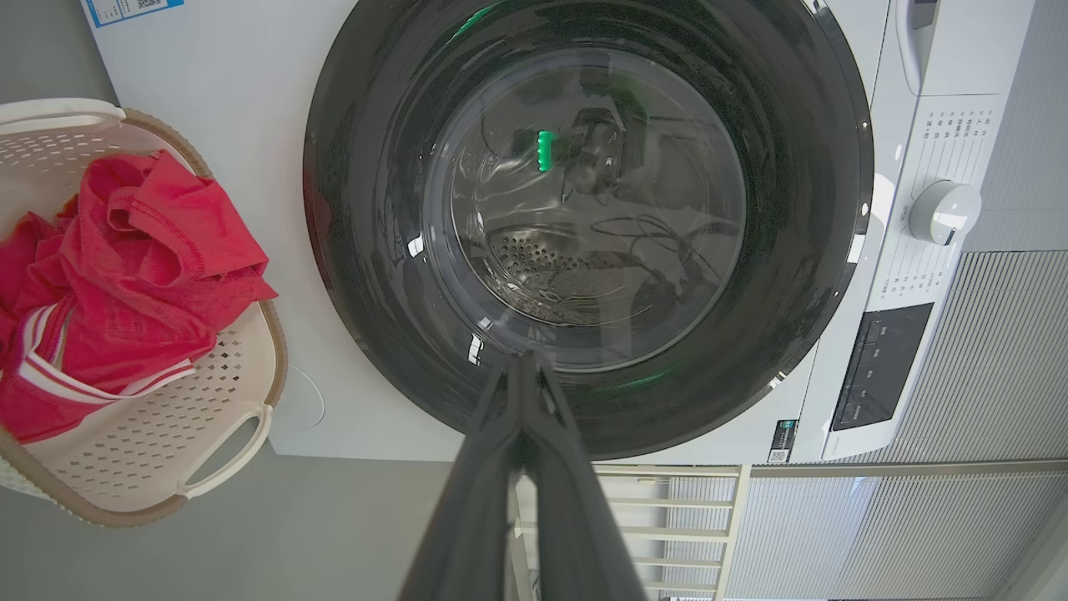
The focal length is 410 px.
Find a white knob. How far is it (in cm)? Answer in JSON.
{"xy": [947, 207], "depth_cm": 31.4}
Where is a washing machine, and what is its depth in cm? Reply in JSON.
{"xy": [647, 189], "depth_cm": 34.7}
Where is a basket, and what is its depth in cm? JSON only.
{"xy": [113, 468], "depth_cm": 31.2}
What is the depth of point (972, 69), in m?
0.28
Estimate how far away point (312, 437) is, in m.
0.52
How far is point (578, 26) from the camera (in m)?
0.29
